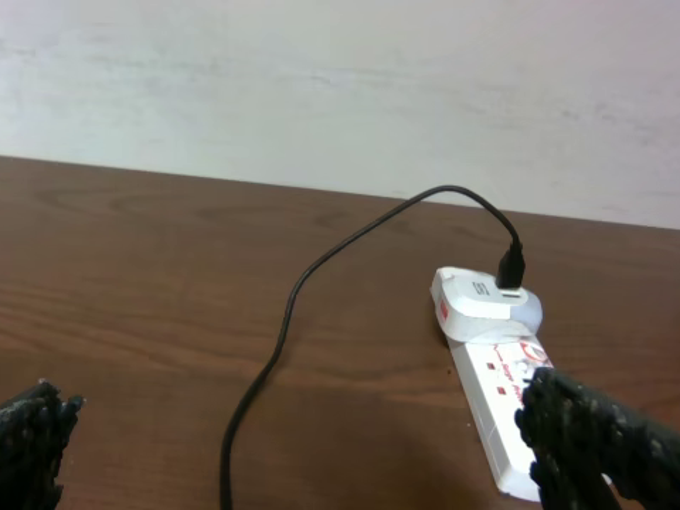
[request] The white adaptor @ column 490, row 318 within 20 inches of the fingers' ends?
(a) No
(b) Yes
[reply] (b)
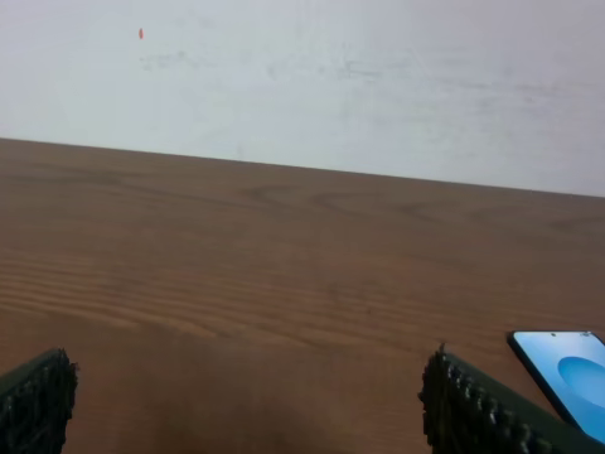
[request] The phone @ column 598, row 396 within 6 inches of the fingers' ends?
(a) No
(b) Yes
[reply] (a)
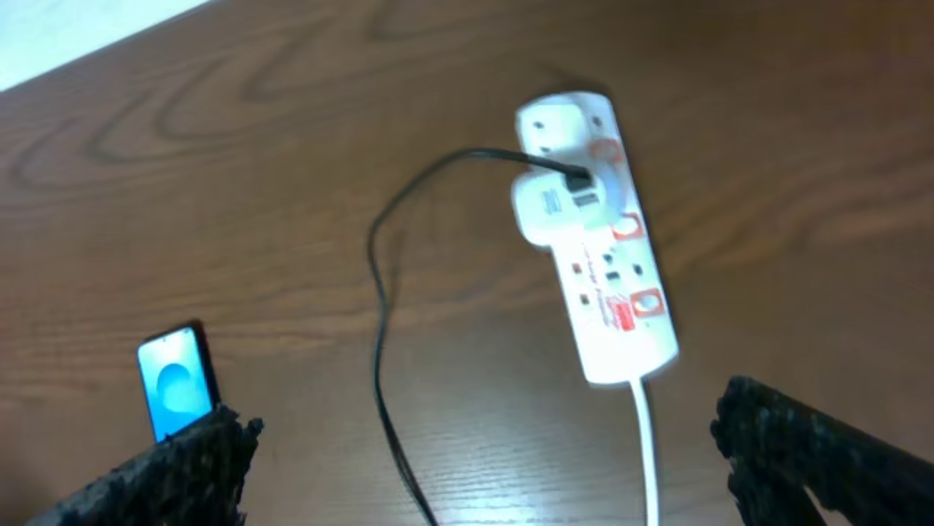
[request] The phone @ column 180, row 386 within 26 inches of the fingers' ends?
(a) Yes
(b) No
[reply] (a)
